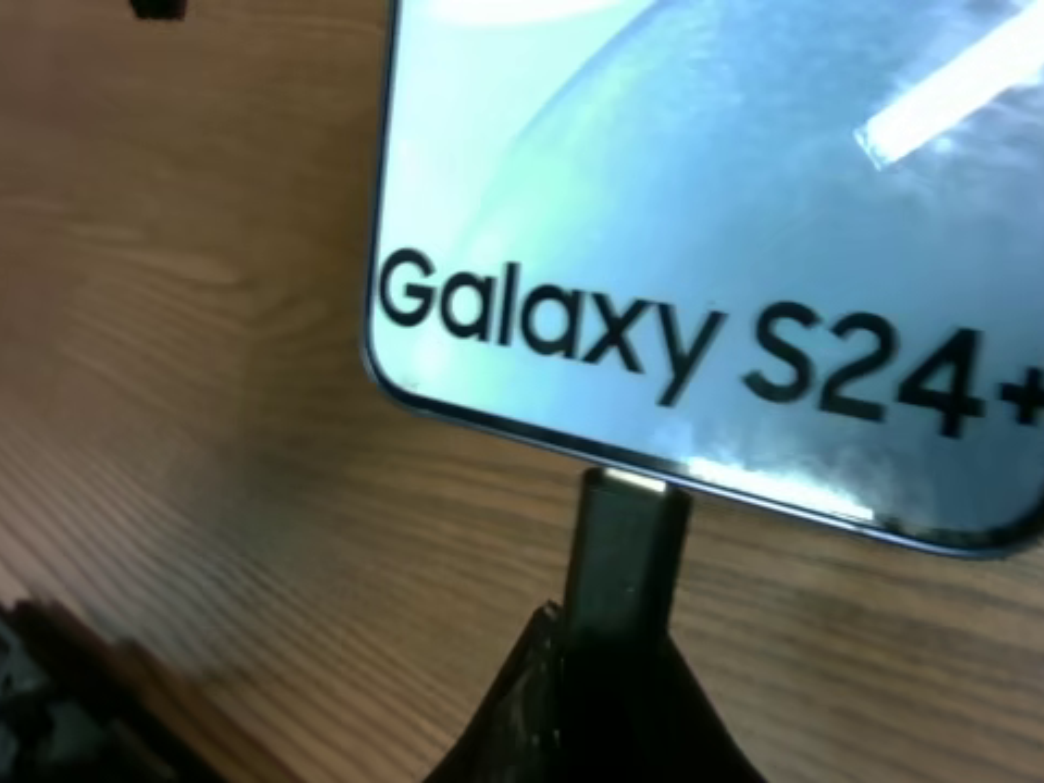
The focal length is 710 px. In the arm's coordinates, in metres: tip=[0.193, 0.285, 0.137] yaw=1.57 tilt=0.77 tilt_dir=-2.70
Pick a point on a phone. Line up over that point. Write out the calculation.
Phone: pixel (766, 218)
Going straight down, the gripper lands at: (789, 604)
Offset right in the image ≈ 0.030 m (measured parallel to the ground, though from here the point appears left of the landing spot)
Offset up in the image ≈ 0.040 m
Image right, in the arm's axes = (cos(yaw), sin(yaw)) = (cos(1.57), sin(1.57)) = (0.001, 1.000)
Image up, in the arm's axes = (-sin(yaw), cos(yaw)) = (-1.000, 0.001)
Move = offset right · image right + offset up · image up = 0.030 · (0.001, 1.000) + 0.040 · (-1.000, 0.001) = (-0.040, 0.030) m
Goal = tip + move = (0.193, 0.285) + (-0.040, 0.030) = (0.153, 0.315) m
Distance to move = √((-0.040)² + 0.030²) = 0.050 m
Lined up before the move (within 0.02 m)? 0.050 ≥ 0.02, so no
